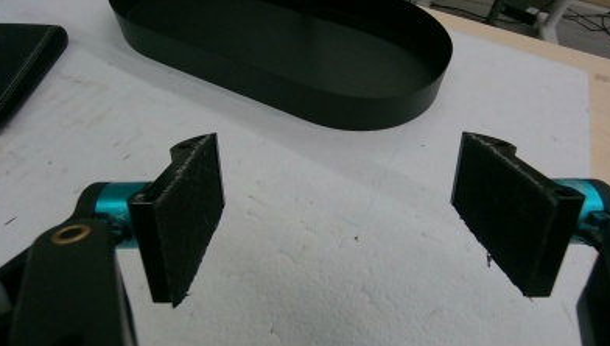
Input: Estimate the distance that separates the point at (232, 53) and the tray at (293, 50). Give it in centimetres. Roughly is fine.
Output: 5 centimetres
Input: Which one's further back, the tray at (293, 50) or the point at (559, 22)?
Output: the point at (559, 22)
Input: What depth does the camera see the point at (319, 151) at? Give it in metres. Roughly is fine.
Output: 0.22 metres
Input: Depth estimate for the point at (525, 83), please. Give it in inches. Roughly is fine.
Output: 11 inches
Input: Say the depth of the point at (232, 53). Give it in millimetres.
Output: 283 millimetres
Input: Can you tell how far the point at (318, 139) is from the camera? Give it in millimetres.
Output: 229 millimetres
